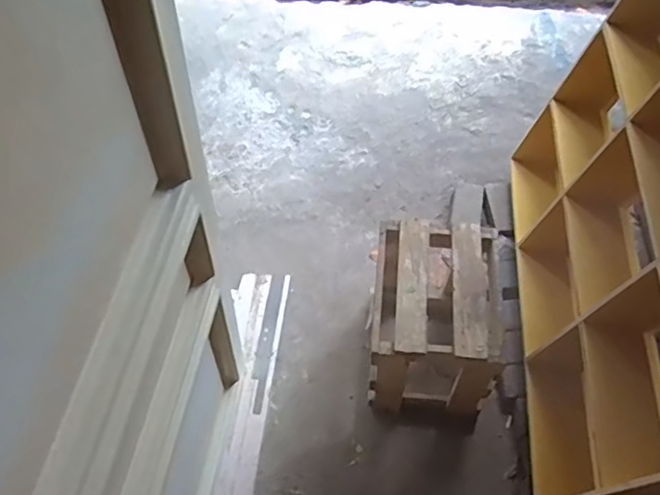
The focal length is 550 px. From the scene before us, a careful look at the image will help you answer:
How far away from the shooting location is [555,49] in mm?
2165

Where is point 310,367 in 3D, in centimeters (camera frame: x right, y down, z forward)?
(-5.9, 36.4, 168.4)

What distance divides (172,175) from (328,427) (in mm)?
1051

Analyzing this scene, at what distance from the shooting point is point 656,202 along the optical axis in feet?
3.99

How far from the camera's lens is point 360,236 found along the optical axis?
76.47 inches

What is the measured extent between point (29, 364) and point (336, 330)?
1224 mm

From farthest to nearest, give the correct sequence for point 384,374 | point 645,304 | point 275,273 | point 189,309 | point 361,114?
point 361,114 > point 275,273 > point 384,374 > point 645,304 > point 189,309

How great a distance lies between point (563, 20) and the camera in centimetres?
225.0

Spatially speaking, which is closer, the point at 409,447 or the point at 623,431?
the point at 623,431

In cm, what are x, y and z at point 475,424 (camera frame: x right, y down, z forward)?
(41.7, 50.5, 155.1)

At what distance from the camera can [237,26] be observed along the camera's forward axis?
2.35 m

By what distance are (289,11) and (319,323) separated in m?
1.36

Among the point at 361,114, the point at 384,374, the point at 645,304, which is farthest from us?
the point at 361,114

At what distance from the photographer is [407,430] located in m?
1.59

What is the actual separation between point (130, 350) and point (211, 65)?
5.988 ft

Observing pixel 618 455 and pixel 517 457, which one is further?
pixel 517 457

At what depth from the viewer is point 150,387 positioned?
2.812 ft

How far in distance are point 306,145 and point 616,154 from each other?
1.11 m

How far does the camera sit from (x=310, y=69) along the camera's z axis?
2240mm

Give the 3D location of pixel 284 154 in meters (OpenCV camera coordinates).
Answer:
(-0.171, -0.351, 2.102)

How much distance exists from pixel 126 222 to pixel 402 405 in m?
1.11

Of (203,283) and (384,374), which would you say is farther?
(384,374)

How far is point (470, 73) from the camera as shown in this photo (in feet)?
7.14
